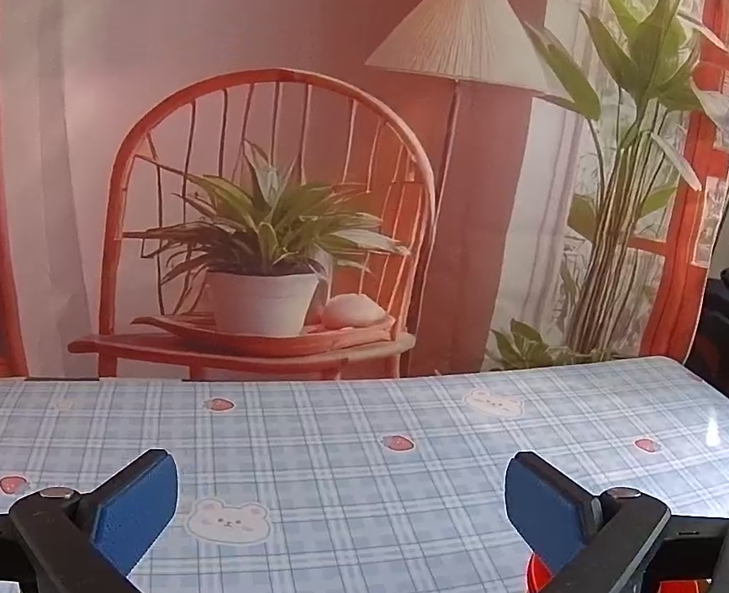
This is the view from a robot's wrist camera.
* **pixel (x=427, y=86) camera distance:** 0.68 metres
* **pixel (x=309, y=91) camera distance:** 0.65 metres
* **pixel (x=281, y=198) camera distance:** 0.70 metres
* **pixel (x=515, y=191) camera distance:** 0.77 metres
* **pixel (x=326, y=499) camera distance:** 0.49 metres
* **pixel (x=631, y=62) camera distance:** 0.73 metres
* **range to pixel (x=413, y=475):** 0.52 metres
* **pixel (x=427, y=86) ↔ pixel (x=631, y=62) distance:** 0.29 metres
